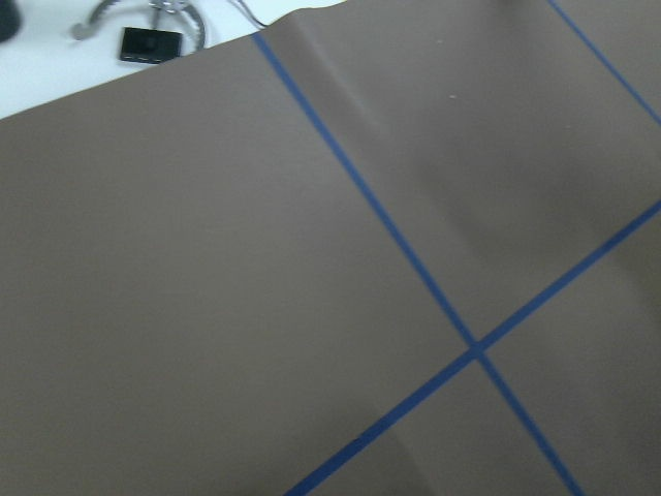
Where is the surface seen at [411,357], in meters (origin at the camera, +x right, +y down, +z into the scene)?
(0.071, 0.093, 0.418)

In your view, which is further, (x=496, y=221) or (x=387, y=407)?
(x=496, y=221)

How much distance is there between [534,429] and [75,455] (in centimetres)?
36.6

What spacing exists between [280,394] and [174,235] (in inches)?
6.45

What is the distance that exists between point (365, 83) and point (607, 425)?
1.349ft

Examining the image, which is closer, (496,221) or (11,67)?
(496,221)

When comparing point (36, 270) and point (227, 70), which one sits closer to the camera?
point (36, 270)

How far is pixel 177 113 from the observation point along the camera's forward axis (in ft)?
1.520

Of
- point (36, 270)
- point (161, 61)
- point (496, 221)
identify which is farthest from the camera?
point (161, 61)

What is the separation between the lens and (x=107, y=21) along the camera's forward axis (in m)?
0.604

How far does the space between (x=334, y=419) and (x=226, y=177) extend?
236 mm

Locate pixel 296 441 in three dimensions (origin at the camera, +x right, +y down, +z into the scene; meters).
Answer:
(-0.026, 0.150, 0.375)

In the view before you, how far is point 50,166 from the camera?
1.374 ft

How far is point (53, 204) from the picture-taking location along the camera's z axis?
1.335 feet

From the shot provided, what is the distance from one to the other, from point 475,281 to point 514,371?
0.289 ft

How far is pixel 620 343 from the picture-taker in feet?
1.518

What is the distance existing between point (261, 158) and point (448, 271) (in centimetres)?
20.9

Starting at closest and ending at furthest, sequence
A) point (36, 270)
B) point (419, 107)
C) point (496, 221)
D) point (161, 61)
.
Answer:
point (36, 270) < point (496, 221) < point (419, 107) < point (161, 61)

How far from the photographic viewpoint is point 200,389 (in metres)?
0.375

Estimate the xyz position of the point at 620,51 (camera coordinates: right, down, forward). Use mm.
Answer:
(381, -262, 628)

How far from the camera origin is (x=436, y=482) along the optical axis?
383 millimetres

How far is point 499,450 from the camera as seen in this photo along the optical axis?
40.2cm

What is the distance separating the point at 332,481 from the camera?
36.9 centimetres
